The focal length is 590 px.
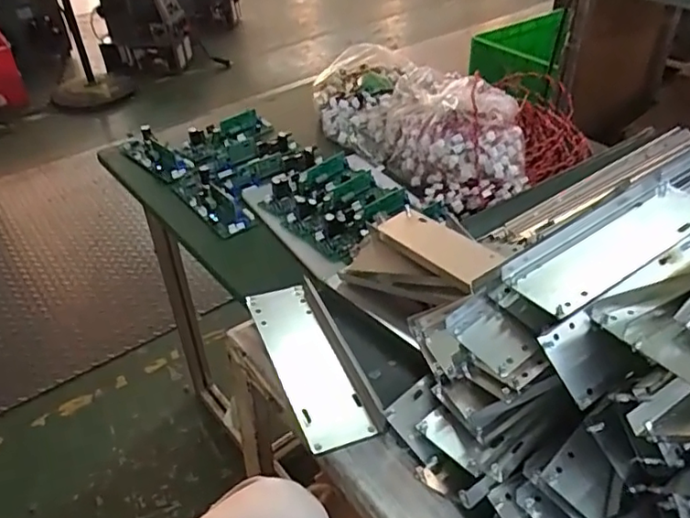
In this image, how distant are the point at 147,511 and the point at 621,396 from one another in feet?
3.774

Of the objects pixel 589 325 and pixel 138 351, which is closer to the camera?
pixel 589 325

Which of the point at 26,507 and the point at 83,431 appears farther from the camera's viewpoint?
the point at 83,431

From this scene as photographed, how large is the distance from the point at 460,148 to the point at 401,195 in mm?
132

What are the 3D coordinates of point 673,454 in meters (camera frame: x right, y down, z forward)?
(0.218, 0.130, 0.393)

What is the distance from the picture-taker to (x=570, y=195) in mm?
768

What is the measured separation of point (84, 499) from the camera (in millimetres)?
1285

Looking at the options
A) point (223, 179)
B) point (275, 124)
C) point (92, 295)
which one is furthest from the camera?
point (92, 295)

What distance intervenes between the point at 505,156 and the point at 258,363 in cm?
51.8

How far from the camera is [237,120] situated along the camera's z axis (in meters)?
1.114

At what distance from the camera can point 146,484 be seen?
1312mm

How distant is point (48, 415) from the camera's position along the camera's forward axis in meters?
1.479

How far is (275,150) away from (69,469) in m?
0.904

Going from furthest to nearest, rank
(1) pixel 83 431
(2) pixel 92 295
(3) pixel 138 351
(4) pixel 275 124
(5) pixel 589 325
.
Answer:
(2) pixel 92 295 > (3) pixel 138 351 > (1) pixel 83 431 > (4) pixel 275 124 > (5) pixel 589 325

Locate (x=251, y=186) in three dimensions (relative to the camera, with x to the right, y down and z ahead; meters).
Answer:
(-0.150, -0.117, 0.948)

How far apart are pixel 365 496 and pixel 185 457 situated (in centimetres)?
101.1

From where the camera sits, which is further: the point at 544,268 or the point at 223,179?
the point at 223,179

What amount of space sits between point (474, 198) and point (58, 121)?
7.585 ft

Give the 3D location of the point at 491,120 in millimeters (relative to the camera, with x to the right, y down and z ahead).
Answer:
(226, -214, 911)

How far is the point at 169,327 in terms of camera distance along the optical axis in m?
1.709

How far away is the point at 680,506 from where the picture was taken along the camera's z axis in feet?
1.208

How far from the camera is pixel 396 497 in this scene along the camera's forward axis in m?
0.471

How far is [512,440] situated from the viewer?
456 mm
